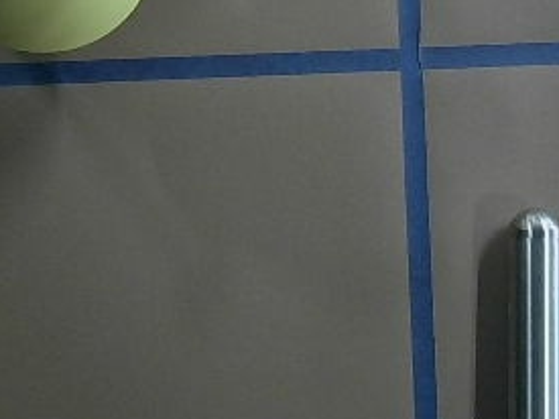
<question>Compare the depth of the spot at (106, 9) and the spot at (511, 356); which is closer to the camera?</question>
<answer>spot at (106, 9)</answer>
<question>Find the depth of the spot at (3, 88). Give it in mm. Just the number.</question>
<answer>426</answer>
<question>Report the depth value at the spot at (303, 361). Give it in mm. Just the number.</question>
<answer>412</answer>
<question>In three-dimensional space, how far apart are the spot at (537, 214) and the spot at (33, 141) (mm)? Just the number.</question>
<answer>217</answer>
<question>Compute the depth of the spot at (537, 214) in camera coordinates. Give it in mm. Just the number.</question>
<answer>386</answer>
